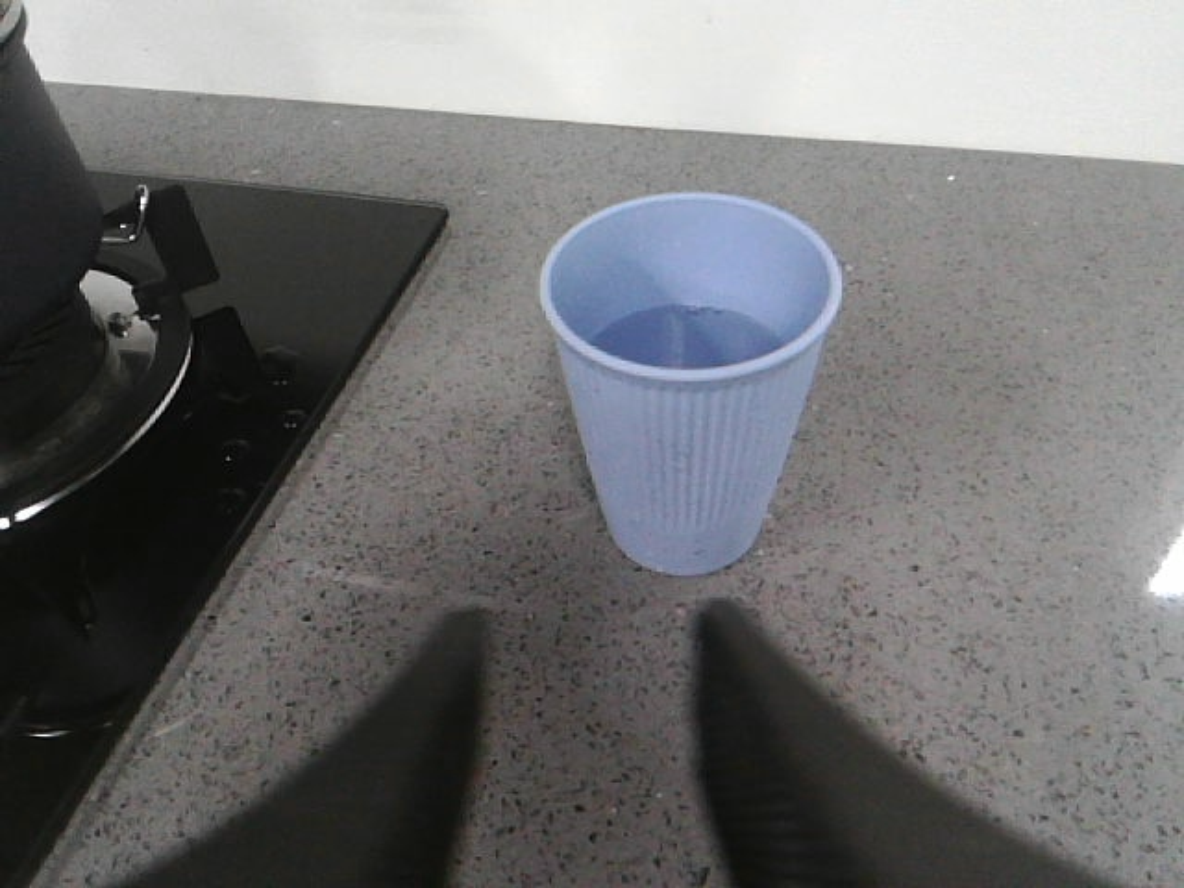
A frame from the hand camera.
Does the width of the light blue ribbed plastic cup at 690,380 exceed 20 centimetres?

No.

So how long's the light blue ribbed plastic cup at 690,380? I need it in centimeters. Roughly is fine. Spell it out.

Eleven centimetres.

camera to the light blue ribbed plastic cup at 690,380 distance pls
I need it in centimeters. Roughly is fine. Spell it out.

Twenty-two centimetres.

